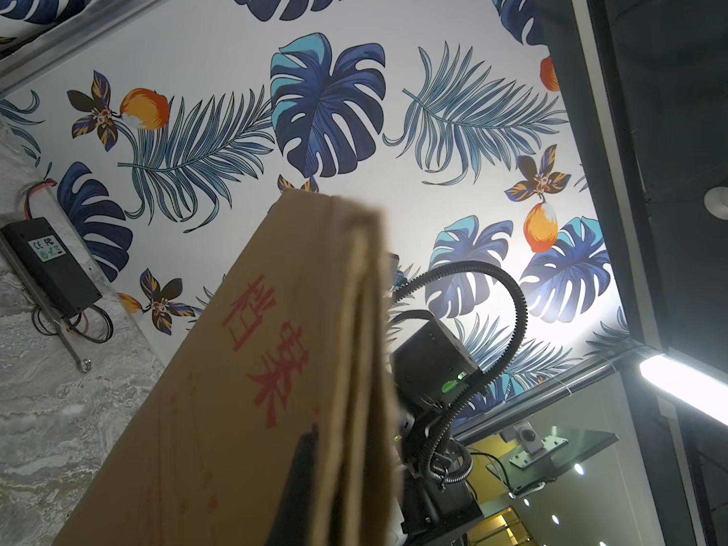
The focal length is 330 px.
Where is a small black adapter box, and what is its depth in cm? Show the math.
Pixel: (53, 266)
Edges: (32, 276), (68, 250)
Size in pixels = √((68 − 32)² + (276 − 250)²) = 44 px
Real size ≈ 6.1 cm
Distance from the camera = focal length × real size ÷ size in pixels = 330 × 6.1 ÷ 44 = 45.7 cm
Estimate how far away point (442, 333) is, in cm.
31.0
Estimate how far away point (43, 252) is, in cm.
46.4
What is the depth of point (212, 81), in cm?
61.0
